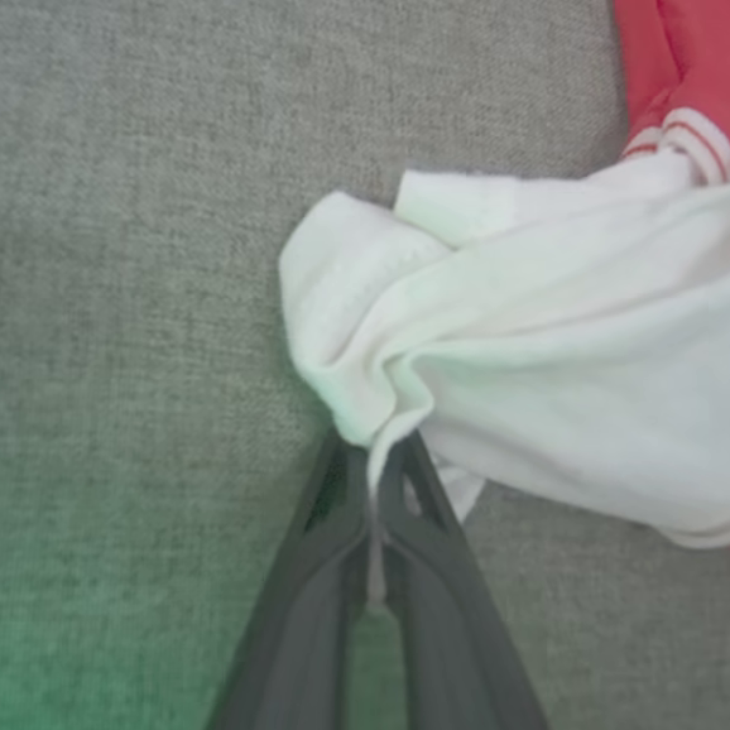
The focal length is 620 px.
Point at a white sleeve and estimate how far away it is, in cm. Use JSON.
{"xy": [551, 321], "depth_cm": 8.7}
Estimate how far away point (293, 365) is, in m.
0.10
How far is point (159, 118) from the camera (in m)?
0.10
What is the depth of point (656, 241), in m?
0.09
